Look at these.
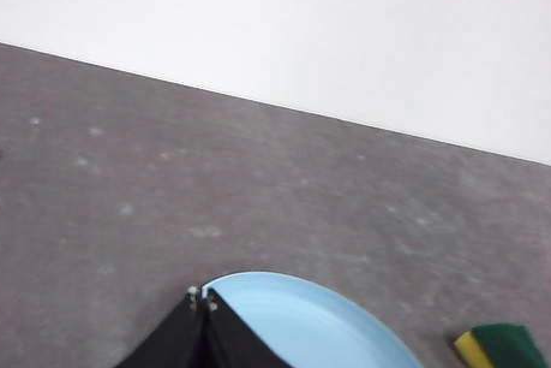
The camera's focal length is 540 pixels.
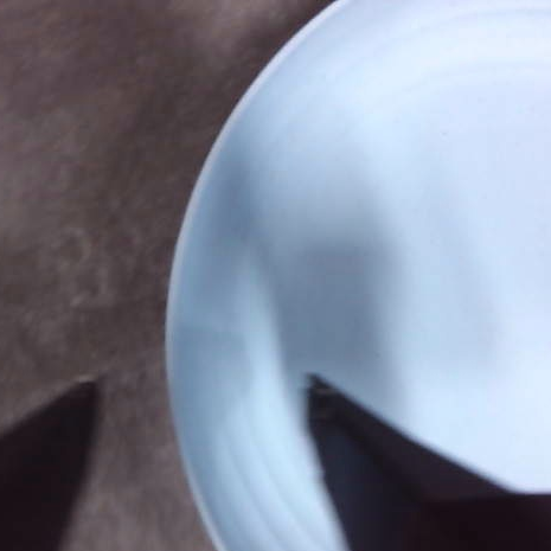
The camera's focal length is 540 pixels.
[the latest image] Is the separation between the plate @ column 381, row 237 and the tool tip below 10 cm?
yep

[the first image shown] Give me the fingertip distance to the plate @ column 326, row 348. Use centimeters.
about 33.0 cm

